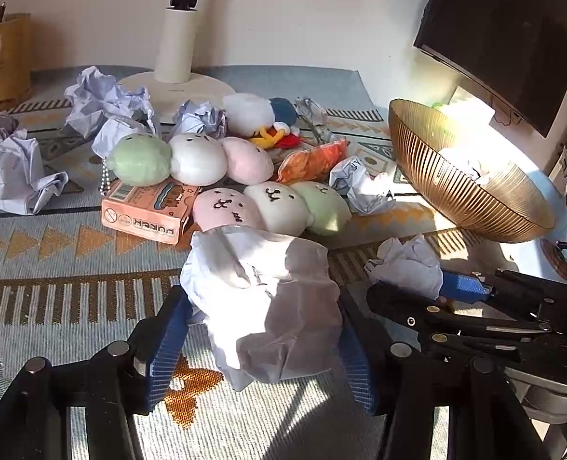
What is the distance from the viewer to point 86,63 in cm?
30.9

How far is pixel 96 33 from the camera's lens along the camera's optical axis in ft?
0.94

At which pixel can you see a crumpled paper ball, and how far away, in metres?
(264, 303), 0.093 metres

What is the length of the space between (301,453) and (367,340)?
76mm

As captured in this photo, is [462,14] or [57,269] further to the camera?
[462,14]

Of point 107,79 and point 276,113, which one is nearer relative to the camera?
point 107,79

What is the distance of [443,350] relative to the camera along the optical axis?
96mm

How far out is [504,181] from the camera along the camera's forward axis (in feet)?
1.19

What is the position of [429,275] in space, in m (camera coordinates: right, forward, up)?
(0.087, 0.160, -0.027)

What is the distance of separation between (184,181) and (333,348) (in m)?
0.13

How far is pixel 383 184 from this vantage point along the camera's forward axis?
235 millimetres

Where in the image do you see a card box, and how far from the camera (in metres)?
(149,214), 0.162 metres

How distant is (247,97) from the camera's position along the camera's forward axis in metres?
0.28

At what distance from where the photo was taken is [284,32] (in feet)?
1.29

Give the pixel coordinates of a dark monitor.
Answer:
(501, 5)

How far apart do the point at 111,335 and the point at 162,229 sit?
70 mm

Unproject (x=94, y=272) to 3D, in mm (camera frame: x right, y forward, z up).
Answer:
(-106, 142, -26)

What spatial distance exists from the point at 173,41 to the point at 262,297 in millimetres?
336

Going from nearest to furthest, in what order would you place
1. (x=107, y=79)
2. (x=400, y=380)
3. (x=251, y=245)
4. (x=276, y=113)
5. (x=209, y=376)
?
1. (x=400, y=380)
2. (x=251, y=245)
3. (x=209, y=376)
4. (x=107, y=79)
5. (x=276, y=113)

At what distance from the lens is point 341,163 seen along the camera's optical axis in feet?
0.77
